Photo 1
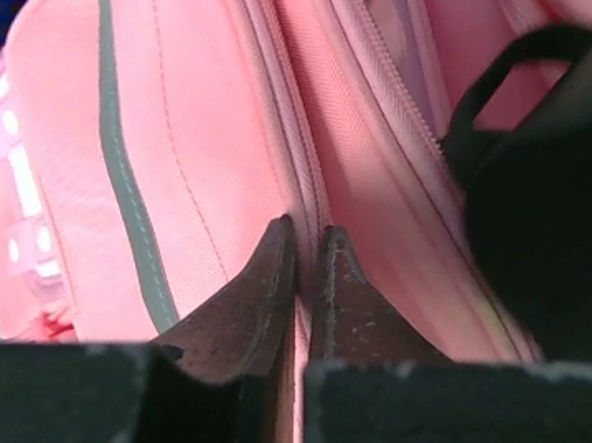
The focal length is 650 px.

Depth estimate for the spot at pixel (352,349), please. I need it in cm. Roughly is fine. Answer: 8 centimeters.
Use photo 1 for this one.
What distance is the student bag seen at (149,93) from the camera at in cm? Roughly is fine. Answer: 18 centimeters.
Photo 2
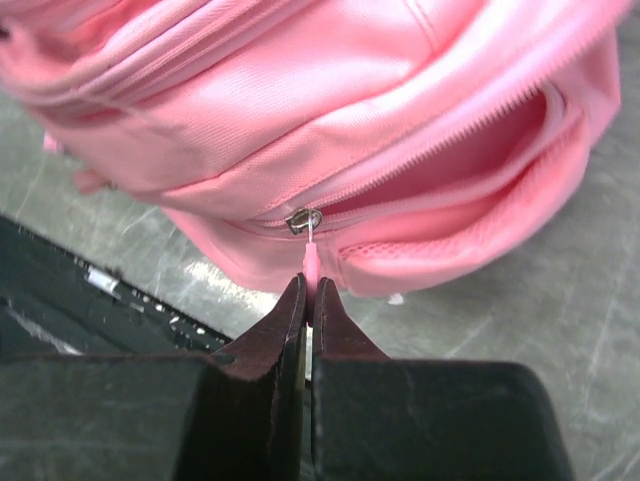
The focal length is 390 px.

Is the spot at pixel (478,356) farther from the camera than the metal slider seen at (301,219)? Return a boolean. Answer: True
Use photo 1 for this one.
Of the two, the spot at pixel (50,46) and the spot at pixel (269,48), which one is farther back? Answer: The spot at pixel (50,46).
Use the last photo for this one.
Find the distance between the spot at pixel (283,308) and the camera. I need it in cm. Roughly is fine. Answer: 11 centimeters.
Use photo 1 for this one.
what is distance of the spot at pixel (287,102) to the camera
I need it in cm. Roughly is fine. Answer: 15 centimeters.
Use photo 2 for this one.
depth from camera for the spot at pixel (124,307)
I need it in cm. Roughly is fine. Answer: 30 centimeters.
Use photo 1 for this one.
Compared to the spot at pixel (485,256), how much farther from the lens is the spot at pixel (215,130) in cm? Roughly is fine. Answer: 3 centimeters.
